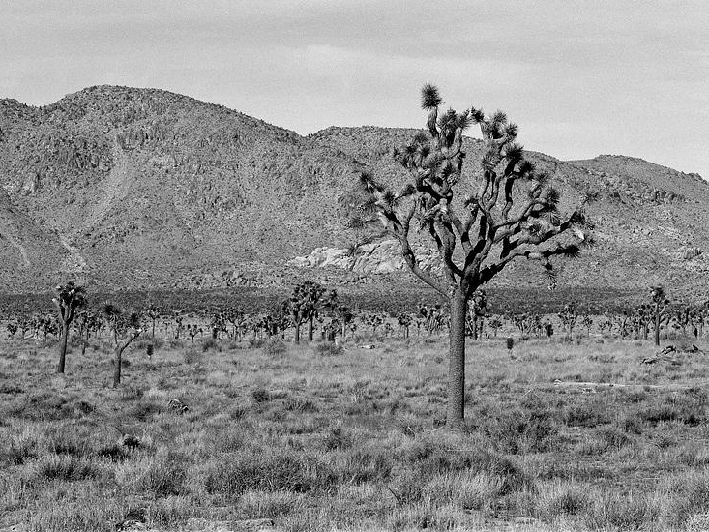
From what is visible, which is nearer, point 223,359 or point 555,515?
point 555,515

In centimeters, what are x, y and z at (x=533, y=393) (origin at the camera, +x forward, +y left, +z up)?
(3258, -535, -380)

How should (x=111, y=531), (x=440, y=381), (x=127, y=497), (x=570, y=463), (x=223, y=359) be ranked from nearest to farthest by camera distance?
(x=111, y=531) < (x=127, y=497) < (x=570, y=463) < (x=440, y=381) < (x=223, y=359)

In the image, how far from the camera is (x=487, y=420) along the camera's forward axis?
949 inches

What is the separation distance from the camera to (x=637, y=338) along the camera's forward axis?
77.1m

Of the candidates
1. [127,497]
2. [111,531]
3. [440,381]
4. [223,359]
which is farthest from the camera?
[223,359]

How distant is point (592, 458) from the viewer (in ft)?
62.4

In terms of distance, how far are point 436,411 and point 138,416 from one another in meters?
7.25

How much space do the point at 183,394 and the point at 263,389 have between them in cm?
236

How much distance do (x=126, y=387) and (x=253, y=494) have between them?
2381cm

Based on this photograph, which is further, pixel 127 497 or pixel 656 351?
pixel 656 351

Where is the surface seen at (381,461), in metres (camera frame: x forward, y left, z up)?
(17.44, -0.44, -3.10)

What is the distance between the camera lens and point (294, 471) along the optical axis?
1578 cm

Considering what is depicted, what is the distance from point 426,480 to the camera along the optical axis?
15.6 metres

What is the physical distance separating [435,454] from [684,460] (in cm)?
421

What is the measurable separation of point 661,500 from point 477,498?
2.36 metres

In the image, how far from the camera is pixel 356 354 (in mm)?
60404

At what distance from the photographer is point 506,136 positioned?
24182 mm

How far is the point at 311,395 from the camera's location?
109ft

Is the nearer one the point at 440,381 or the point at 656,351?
the point at 440,381

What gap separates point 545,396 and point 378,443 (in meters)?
12.6

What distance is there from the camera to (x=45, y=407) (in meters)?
29.6

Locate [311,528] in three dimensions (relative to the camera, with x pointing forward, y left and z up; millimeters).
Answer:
(12236, 458, -2895)
